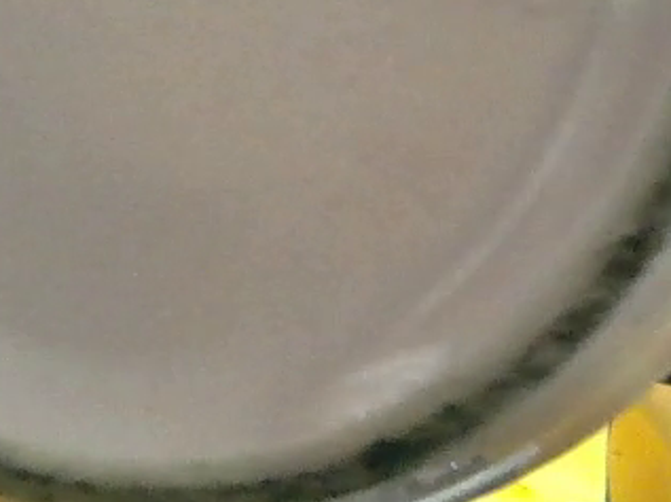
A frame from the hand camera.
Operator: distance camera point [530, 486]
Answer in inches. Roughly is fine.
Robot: 5
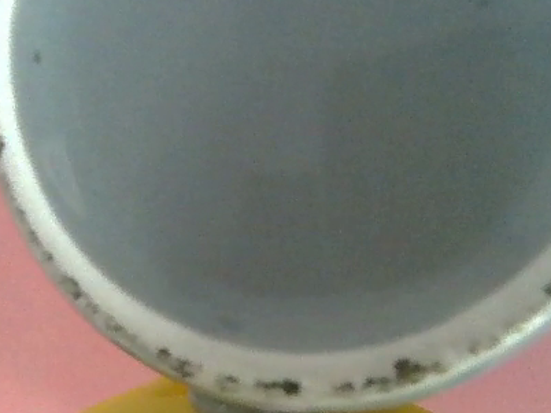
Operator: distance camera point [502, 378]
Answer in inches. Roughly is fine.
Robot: 5
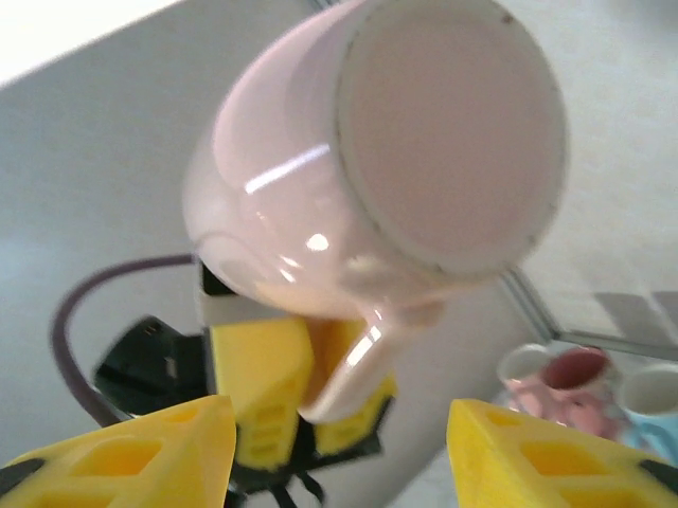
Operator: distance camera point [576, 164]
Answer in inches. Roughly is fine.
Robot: 23
